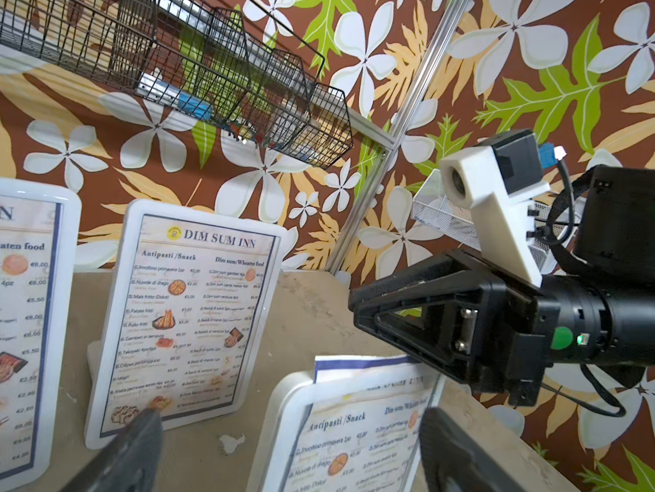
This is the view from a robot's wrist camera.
Input: How much approach distance remains between the fingertips and the menu at (356, 446)?
Output: 2.5 in
Input: Where is the menu at (356, 446) left-right relative to the gripper fingers, and how far?
Output: right: 1.5 in
